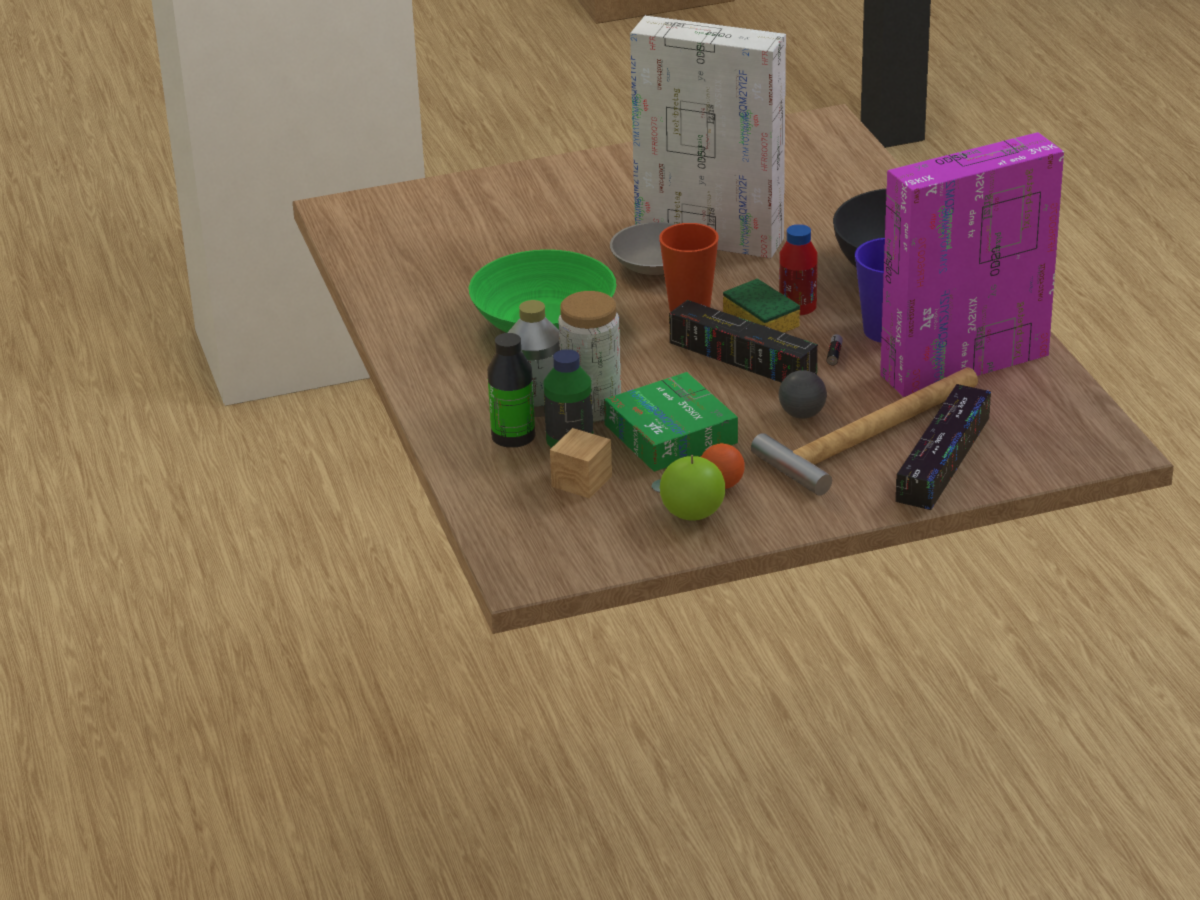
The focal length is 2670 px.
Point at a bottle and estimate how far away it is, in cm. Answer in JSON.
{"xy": [799, 268], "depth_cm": 330.3}
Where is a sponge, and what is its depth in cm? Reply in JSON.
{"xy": [762, 306], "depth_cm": 330.0}
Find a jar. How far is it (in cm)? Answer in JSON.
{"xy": [593, 342], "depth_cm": 308.2}
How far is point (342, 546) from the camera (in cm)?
444.5
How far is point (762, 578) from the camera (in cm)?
433.7
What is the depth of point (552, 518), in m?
2.991
